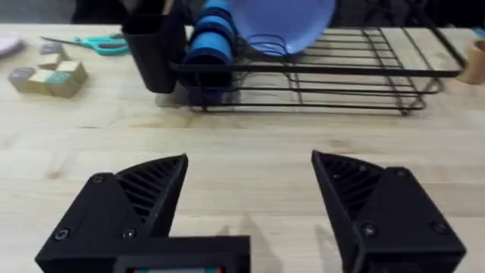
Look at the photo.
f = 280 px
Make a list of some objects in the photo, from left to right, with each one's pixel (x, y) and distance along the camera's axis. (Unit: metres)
wooden block: [19, 77], 0.446 m
wooden block: [36, 83], 0.446 m
wooden block: [51, 61], 0.475 m
wooden block: [53, 48], 0.505 m
wooden block: [62, 84], 0.439 m
wooden block: [77, 70], 0.470 m
teal scissors: [113, 44], 0.555 m
black utensil holder: [154, 42], 0.348 m
blue cup: [208, 48], 0.387 m
blue plate: [271, 27], 0.500 m
black wire dish rack: [380, 56], 0.547 m

